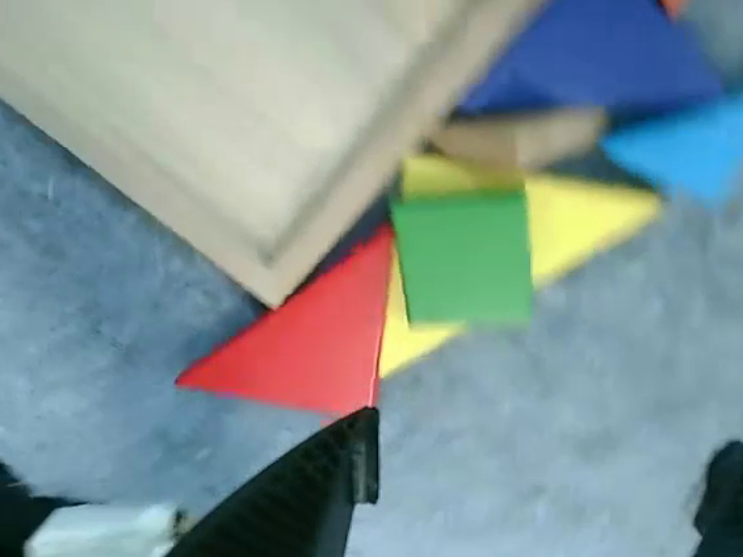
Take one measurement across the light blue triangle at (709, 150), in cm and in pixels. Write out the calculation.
True span ≈ 2.3 cm
Edge pixels: (695, 109), (725, 194)
Apparent span = sqrt((725 - 695)^2 + (194 - 109)^2) = 90 px
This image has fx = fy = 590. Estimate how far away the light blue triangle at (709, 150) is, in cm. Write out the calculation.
Depth = focal length * true span / apparent span = 590 * 2.3 / 90 = 15.1 cm
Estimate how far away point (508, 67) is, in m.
0.142
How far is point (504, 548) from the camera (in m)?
0.232
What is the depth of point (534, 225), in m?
0.163
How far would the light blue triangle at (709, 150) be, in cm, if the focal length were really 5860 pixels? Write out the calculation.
Depth = focal length * true span / apparent span = 5860 * 2.3 / 90 = 149.8 cm
